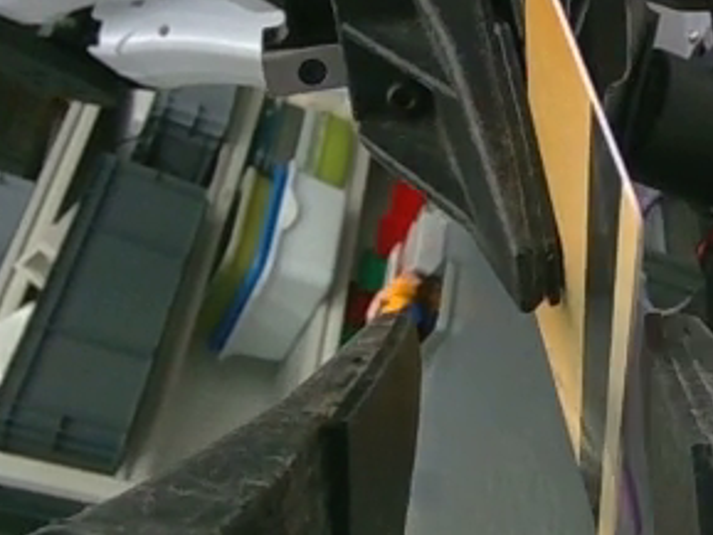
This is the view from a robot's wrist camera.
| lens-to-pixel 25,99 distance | 99.3 inches |
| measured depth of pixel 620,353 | 5.2 inches |
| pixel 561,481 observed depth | 23.2 inches |
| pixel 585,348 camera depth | 5.9 inches |
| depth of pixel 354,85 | 8.6 inches |
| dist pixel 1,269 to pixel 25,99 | 18.8 inches |
